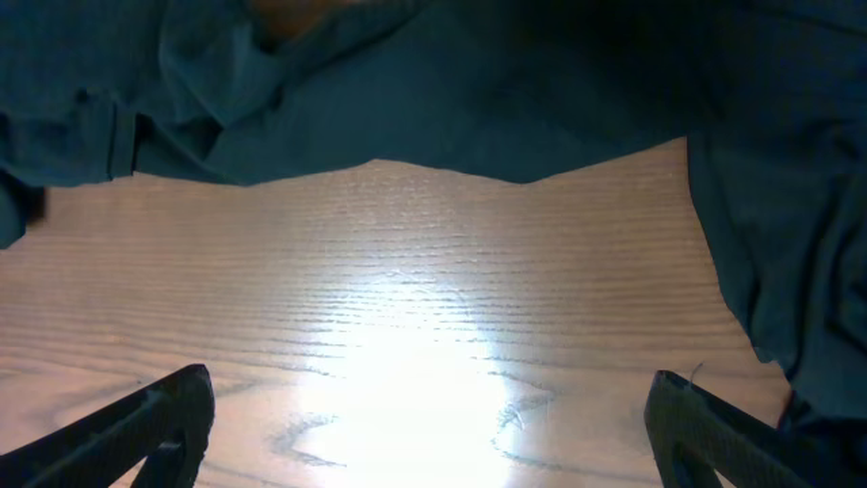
| offset from gripper axis to the black garment located at column 512, row 90 (cm) | 4.2 right, then 4.8 up |
| forward reach from the gripper tips to the black garment located at column 512, row 90 (cm) | 16.9 |
